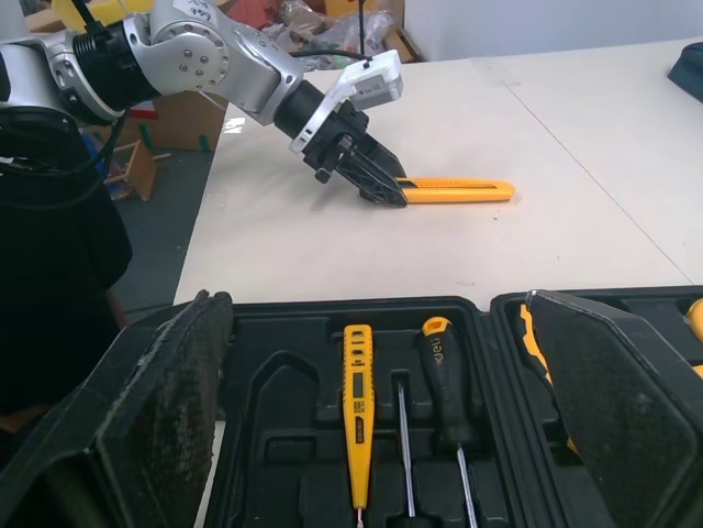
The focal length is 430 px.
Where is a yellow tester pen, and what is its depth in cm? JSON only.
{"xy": [357, 391], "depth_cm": 24.5}
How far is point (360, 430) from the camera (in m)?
0.23
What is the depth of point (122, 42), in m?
0.31
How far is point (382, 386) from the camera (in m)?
0.25
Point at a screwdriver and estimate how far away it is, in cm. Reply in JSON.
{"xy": [441, 352], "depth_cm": 25.7}
